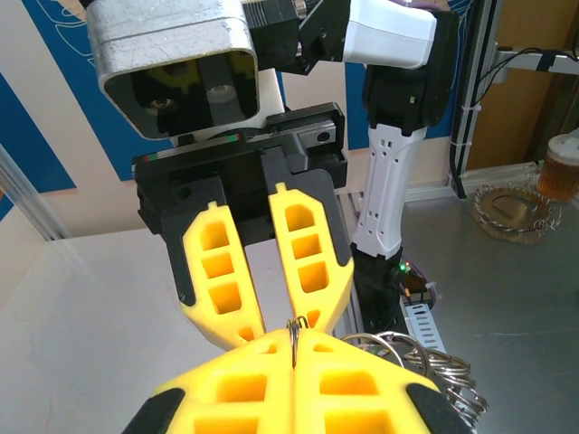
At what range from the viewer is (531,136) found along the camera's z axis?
1.03 m

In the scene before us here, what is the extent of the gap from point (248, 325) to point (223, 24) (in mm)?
93

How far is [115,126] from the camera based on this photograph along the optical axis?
0.75 metres

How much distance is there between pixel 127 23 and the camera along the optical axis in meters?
0.09

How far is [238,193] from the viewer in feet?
0.53

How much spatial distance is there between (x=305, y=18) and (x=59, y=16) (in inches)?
24.41

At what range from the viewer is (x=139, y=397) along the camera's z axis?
0.58 m

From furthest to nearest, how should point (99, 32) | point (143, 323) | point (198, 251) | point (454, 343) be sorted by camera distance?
point (143, 323)
point (454, 343)
point (198, 251)
point (99, 32)

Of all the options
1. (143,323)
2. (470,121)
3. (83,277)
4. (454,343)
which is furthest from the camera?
(83,277)

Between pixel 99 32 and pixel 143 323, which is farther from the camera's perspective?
pixel 143 323

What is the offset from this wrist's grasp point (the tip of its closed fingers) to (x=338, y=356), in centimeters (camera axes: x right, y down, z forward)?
(0.9, -0.5, -1.8)

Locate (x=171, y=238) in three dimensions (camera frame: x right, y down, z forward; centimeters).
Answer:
(-4.4, 0.8, 13.3)

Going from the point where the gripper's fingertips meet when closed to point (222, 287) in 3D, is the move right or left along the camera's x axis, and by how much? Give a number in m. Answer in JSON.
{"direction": "left", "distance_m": 0.026}

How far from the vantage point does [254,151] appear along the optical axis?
0.14m

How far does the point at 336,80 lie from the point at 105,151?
53.0 cm

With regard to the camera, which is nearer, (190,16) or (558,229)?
(190,16)

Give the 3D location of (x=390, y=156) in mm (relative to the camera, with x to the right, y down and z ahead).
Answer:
(128, -76, 455)

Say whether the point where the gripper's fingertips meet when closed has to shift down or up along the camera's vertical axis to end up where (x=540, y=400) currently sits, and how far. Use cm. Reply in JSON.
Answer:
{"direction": "down", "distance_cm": 22.4}

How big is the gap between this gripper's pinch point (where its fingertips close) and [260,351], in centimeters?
1.6

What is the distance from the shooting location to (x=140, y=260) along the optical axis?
0.82 m

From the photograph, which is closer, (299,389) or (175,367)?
(299,389)

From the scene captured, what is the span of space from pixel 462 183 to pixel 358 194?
0.25 meters

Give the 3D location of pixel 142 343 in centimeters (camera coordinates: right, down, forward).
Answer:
(-27.2, 23.4, 65.3)

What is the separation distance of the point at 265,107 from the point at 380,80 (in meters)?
0.30

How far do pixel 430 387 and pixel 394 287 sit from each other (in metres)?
0.51

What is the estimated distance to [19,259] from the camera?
2.737 feet

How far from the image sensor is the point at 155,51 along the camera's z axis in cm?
8.6
